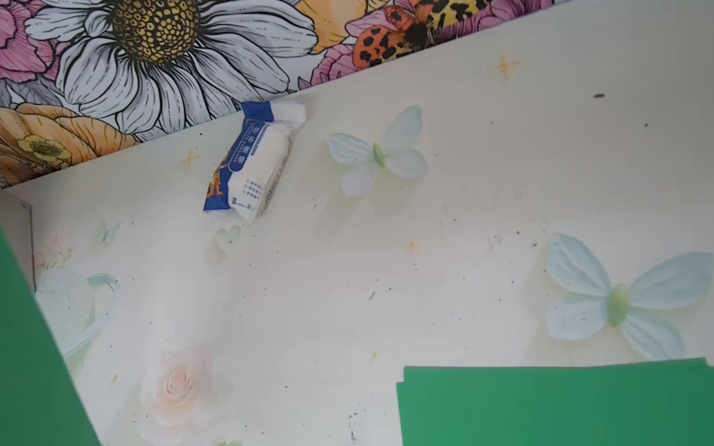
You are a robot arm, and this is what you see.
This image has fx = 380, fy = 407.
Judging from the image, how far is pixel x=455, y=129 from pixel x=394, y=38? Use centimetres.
around 13.5 cm

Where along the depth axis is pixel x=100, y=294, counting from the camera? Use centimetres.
around 43.5 cm

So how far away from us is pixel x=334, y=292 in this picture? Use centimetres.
around 36.8 cm

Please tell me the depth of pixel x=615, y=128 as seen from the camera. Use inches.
around 14.7 in

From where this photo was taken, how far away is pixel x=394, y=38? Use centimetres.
around 46.9 cm

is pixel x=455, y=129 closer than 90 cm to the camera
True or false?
true

